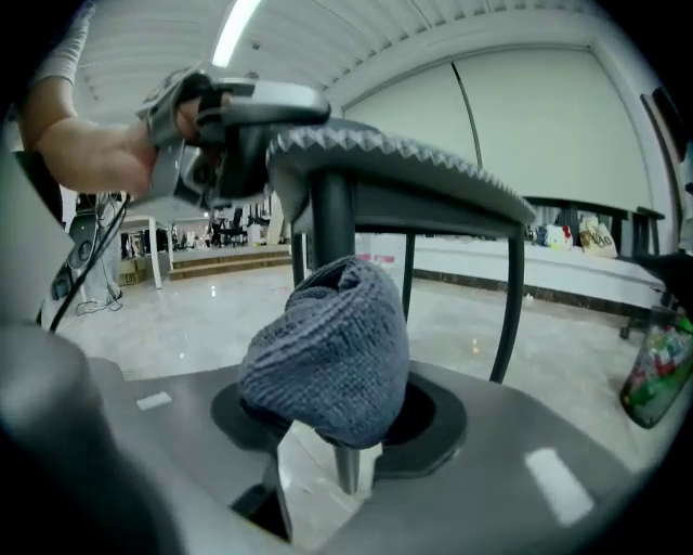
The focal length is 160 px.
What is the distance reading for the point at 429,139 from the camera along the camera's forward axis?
1.34m

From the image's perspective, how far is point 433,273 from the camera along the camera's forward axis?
4.553ft

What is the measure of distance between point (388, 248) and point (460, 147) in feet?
4.28

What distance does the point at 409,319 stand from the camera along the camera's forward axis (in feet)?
2.35

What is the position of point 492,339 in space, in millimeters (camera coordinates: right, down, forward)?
(566, 251, 481)

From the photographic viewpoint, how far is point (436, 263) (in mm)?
1356

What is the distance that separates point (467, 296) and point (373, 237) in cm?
83.8

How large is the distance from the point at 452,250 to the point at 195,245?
664.5 cm

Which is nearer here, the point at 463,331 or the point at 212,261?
the point at 463,331

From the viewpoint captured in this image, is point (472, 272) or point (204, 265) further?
point (204, 265)

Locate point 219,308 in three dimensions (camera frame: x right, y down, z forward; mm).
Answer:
(-724, 196, 805)

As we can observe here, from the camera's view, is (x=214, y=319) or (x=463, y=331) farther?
(x=214, y=319)

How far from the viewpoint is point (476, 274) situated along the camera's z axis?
112.2cm

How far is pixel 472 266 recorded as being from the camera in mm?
1139

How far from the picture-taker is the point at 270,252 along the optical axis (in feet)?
8.13

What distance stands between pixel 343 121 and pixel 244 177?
57.7 cm

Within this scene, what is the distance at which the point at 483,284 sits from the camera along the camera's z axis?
3.578 feet
